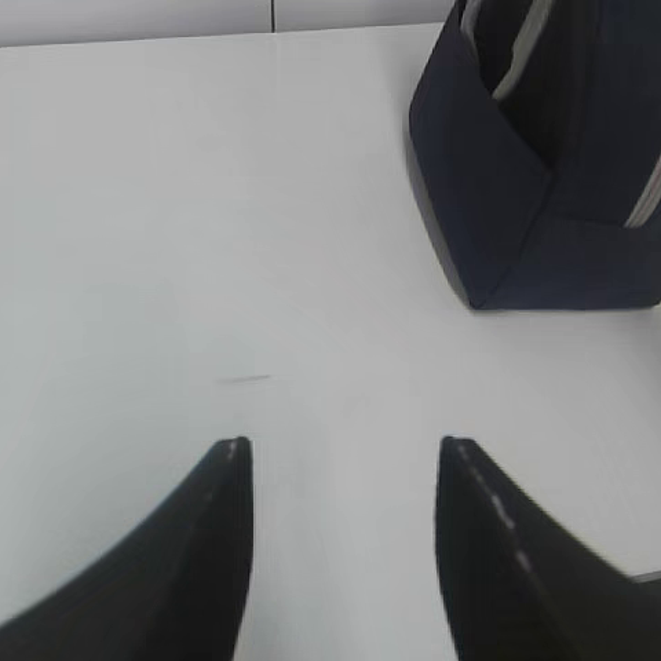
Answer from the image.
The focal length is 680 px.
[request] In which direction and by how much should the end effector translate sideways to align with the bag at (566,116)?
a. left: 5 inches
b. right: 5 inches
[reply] b. right: 5 inches
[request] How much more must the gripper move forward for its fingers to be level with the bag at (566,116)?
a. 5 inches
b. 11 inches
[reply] b. 11 inches
